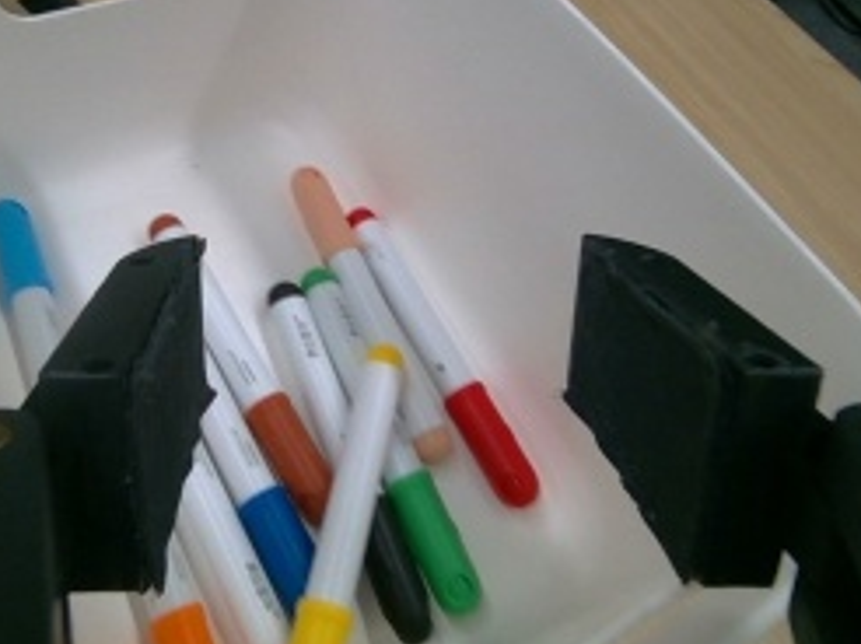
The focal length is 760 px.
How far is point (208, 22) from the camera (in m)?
0.300
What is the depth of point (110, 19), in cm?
27.4
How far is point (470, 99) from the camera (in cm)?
25.9
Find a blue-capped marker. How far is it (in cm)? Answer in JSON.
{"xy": [22, 281], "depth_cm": 27.6}
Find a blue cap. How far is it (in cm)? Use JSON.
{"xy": [271, 523], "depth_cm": 24.1}
